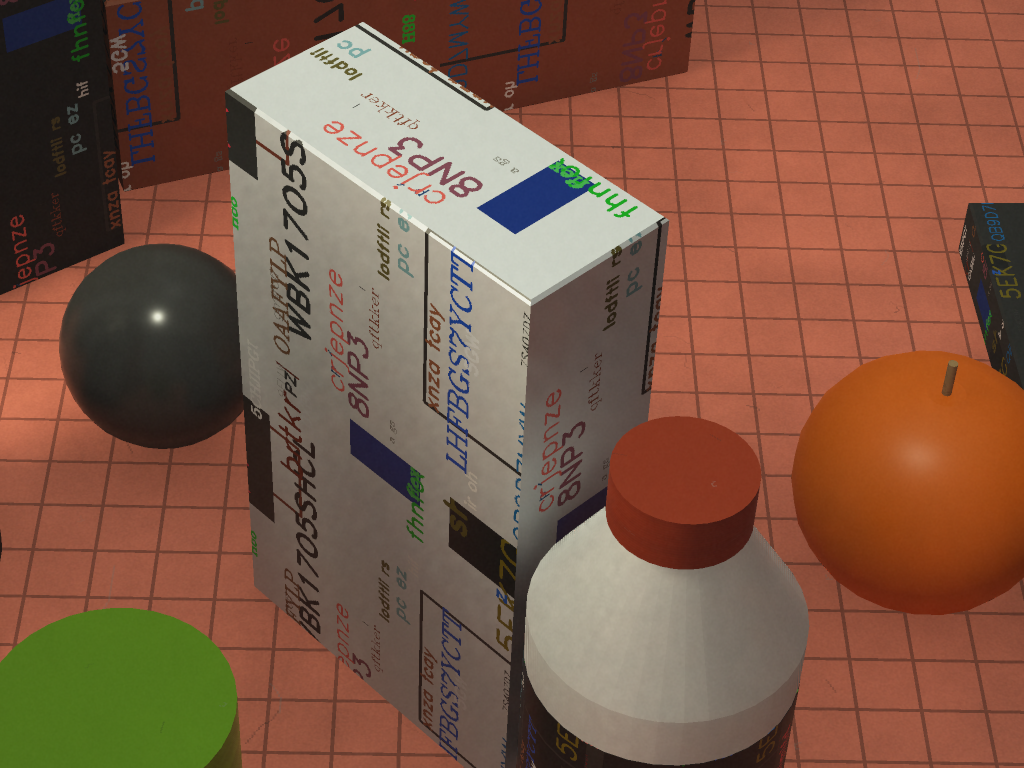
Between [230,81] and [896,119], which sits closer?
[230,81]

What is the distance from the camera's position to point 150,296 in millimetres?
615

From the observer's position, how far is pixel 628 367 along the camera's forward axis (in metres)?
0.497

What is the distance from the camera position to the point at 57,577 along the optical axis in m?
0.615

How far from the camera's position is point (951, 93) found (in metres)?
0.789

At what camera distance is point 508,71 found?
2.497 feet

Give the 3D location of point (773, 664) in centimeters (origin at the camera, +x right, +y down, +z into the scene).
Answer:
(5.3, 5.7, 47.1)

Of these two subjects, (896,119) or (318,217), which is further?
(896,119)

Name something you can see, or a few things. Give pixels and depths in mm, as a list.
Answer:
- ball (155, 346): 612 mm

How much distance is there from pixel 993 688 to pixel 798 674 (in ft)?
0.445

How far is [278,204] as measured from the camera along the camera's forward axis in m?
0.510

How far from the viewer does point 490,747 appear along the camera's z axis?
0.558 m

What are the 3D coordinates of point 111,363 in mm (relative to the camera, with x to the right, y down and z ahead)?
(-106, -5, 615)

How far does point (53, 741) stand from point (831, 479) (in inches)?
8.21

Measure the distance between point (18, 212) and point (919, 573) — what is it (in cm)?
28.4

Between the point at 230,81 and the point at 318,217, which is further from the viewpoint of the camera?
the point at 230,81

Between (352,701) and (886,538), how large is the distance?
14.1 centimetres

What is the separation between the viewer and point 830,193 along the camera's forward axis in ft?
2.451
